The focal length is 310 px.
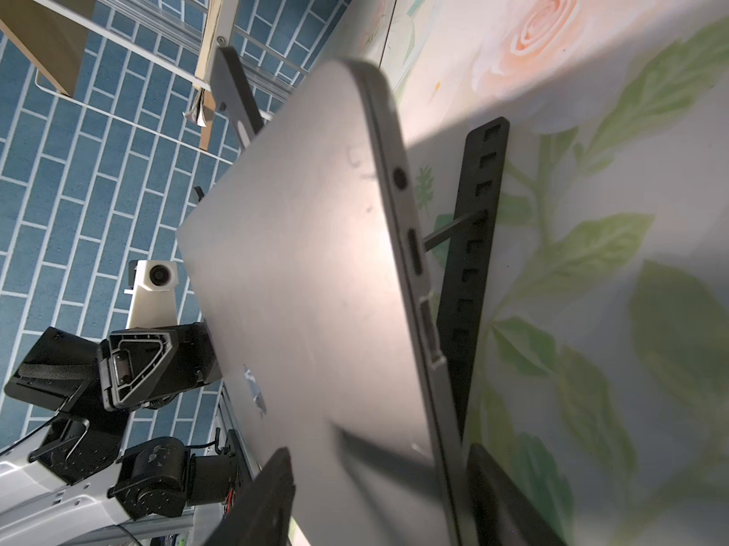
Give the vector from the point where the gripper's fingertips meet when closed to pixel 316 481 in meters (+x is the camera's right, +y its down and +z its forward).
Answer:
(-0.022, 0.027, 0.030)

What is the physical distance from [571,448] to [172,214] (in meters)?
0.788

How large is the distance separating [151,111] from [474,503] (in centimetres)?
85.4

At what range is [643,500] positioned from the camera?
0.099m

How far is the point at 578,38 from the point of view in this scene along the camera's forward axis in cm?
16.1

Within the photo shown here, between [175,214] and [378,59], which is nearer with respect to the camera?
[378,59]

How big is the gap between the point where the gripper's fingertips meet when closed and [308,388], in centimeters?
2.8

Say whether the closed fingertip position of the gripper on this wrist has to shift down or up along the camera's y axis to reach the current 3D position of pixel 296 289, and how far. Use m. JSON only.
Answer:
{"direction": "up", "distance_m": 0.048}

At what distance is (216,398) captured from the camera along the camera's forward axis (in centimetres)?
76.1

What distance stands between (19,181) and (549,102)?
2.741 feet

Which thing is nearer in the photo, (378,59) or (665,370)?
(665,370)

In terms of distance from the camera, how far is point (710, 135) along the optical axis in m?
0.108

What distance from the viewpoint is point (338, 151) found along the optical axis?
0.203ft

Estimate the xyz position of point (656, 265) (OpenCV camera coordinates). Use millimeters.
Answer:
(108, -2, 111)

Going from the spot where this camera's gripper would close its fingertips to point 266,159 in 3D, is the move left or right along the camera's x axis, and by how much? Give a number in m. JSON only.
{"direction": "left", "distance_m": 0.029}

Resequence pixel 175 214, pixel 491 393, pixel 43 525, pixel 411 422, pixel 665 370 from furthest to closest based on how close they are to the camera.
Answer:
pixel 175 214 > pixel 43 525 > pixel 491 393 > pixel 665 370 > pixel 411 422

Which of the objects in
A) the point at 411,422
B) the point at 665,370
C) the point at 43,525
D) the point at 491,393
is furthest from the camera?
the point at 43,525

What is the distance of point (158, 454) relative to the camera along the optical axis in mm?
421

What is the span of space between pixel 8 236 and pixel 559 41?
2.781 feet

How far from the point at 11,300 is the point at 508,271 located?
0.825 meters

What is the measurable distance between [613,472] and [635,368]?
0.118ft

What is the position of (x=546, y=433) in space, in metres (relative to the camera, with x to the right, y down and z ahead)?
(0.078, 0.064, 0.128)

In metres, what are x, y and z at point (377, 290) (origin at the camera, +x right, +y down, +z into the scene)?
(0.003, 0.003, 0.064)

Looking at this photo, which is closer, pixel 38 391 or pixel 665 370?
pixel 665 370

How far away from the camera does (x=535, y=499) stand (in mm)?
126

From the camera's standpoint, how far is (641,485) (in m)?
0.100

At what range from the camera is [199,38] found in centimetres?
70.3
